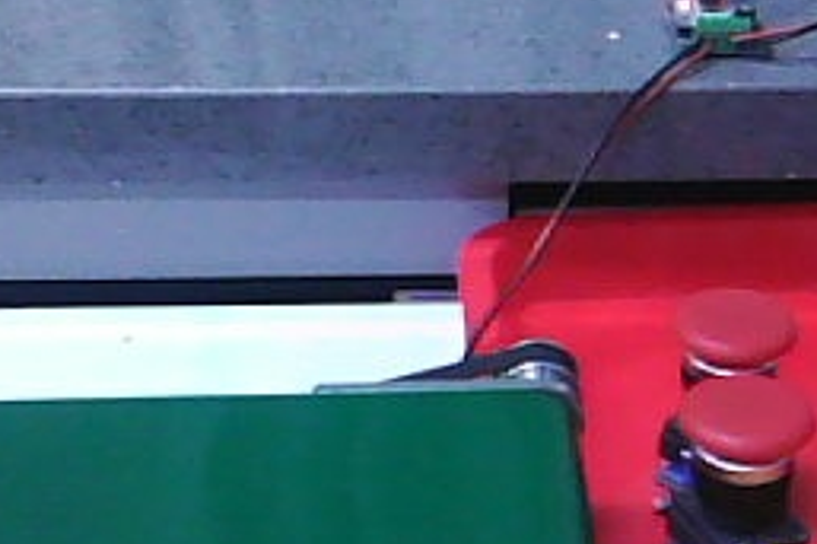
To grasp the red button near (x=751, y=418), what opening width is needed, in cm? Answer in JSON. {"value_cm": 3.5}
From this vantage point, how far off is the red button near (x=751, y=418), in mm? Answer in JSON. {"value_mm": 433}
